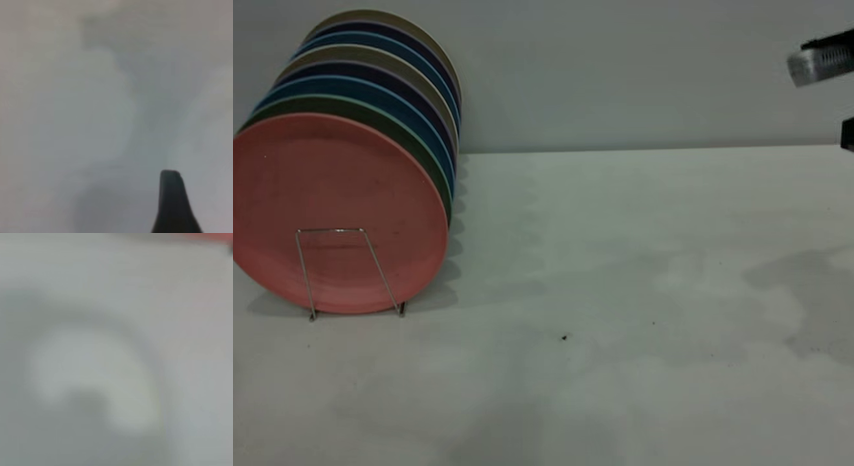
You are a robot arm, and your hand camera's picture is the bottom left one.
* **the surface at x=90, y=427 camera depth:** 41.0 cm
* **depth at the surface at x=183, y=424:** 41.6 cm
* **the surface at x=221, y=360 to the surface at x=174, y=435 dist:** 5.0 cm
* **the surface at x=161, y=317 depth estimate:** 41.5 cm
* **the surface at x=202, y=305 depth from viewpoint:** 41.8 cm
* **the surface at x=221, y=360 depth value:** 41.8 cm
